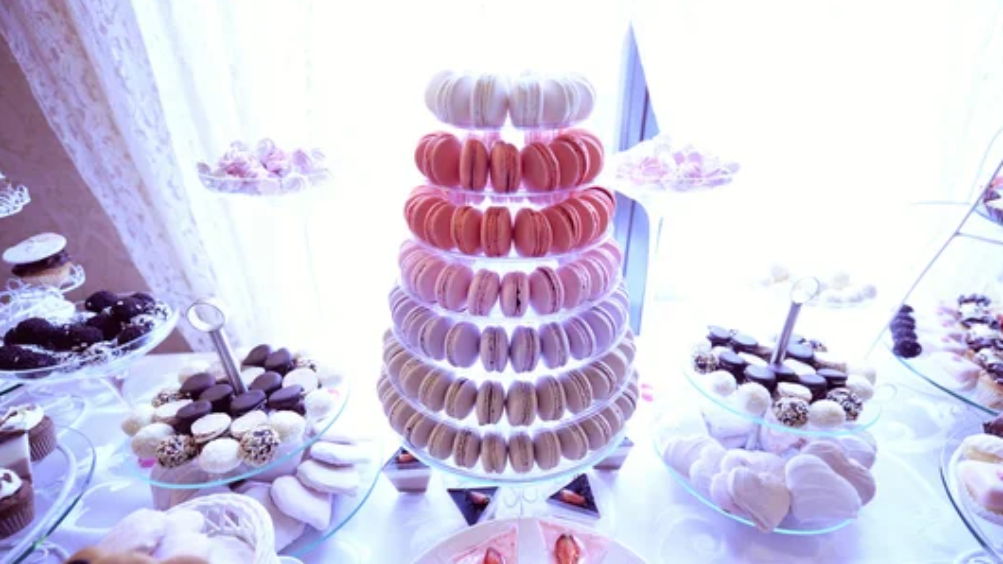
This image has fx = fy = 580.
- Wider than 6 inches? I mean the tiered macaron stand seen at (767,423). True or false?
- True
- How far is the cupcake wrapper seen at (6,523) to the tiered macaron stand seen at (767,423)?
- 25.6 inches
